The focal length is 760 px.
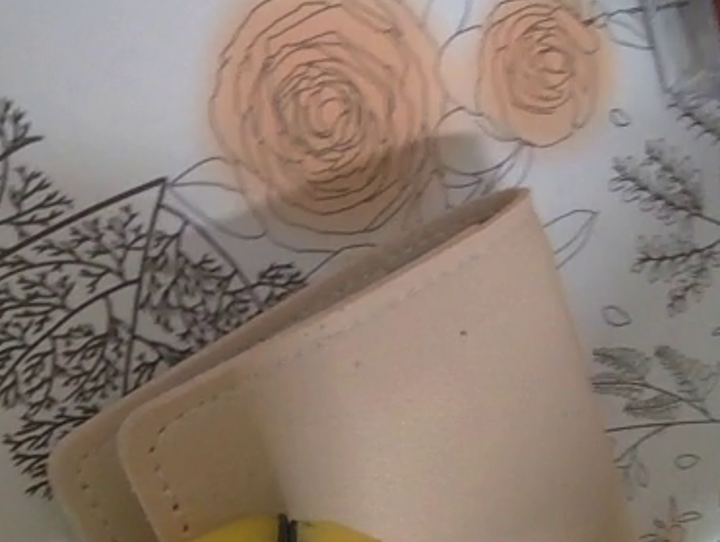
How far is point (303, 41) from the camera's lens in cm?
11.4

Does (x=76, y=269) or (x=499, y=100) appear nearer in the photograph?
(x=76, y=269)

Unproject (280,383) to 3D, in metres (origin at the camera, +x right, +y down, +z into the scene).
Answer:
(-0.010, 0.014, 0.096)

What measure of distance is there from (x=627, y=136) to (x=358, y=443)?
0.084 metres

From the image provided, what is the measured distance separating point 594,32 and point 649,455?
8.2cm

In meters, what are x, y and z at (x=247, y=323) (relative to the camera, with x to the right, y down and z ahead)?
(-0.017, 0.008, 0.112)

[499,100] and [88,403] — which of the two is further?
[499,100]

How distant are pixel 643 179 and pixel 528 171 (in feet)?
0.090

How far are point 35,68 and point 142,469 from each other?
0.176ft

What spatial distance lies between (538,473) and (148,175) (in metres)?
0.072

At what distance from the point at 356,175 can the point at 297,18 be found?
25mm

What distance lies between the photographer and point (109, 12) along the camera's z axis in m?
0.100

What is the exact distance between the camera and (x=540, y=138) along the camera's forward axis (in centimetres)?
13.7

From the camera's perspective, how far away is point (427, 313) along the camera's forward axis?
0.105 meters

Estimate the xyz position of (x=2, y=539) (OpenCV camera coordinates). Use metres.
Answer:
(-0.048, 0.036, 0.097)

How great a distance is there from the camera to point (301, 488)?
0.317ft

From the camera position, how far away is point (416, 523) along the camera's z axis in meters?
0.104

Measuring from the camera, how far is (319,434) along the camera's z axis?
0.097 m

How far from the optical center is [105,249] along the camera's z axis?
10.2 centimetres

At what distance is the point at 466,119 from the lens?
0.129 meters
